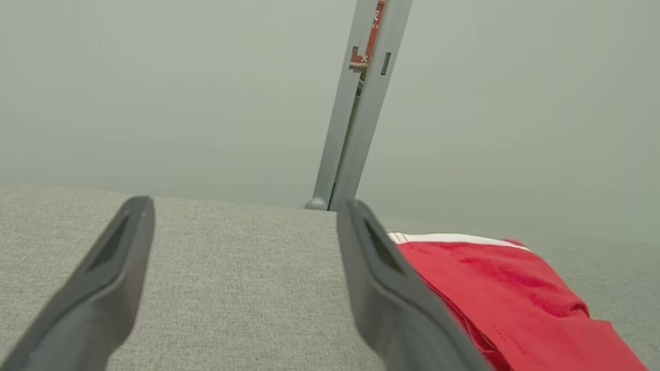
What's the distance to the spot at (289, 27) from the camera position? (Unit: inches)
roughly 26.8 inches
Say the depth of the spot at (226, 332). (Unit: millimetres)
roughly 287 millimetres
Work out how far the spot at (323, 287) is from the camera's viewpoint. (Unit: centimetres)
roughly 35.6 centimetres
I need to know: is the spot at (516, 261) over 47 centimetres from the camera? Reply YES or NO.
NO
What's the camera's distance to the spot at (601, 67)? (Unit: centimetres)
roughly 82.1 centimetres
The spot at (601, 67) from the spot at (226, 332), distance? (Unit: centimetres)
roughly 78.0 centimetres
